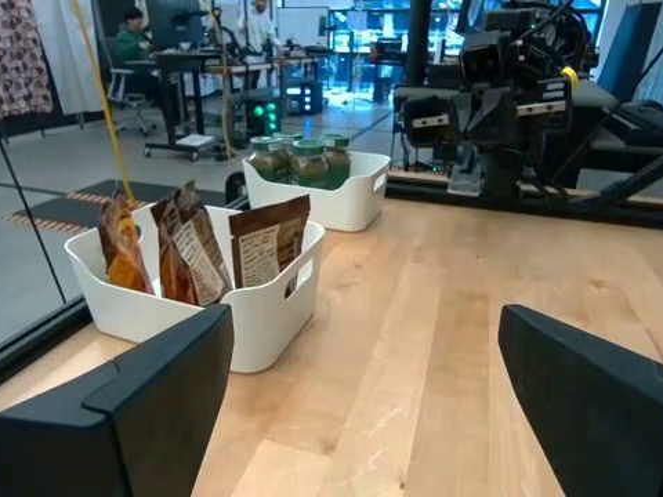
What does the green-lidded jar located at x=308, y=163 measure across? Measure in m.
The width across the green-lidded jar located at x=308, y=163 works out to 0.048 metres.
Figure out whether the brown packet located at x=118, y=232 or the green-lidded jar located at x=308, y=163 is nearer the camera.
In this photo, of the green-lidded jar located at x=308, y=163 and the brown packet located at x=118, y=232, the one closer to the camera is the brown packet.
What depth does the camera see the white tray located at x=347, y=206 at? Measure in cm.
The camera sees the white tray located at x=347, y=206 at a depth of 61.9 centimetres.
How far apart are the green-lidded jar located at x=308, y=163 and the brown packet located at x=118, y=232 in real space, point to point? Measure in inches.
The real-world distance between the green-lidded jar located at x=308, y=163 and the brown packet located at x=118, y=232 is approximately 12.5 inches.
